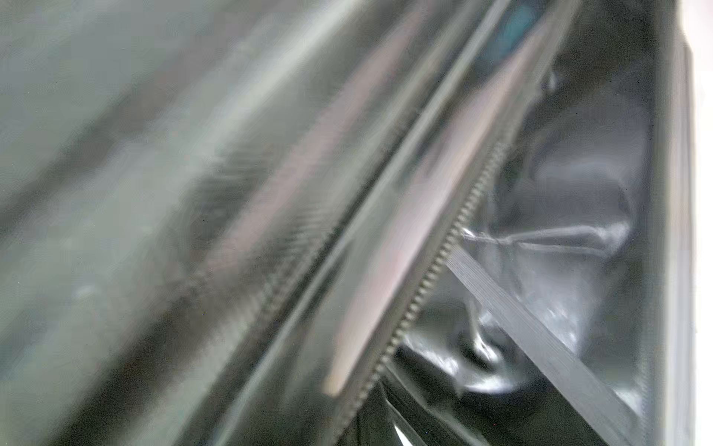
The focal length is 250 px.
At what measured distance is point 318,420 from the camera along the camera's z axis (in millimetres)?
82

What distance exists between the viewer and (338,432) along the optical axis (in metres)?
0.060

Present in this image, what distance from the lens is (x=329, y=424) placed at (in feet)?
0.202

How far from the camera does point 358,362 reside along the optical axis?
85 millimetres

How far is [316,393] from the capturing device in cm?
8.4

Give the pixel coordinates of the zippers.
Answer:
(436, 266)

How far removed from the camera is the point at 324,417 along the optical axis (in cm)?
6.3
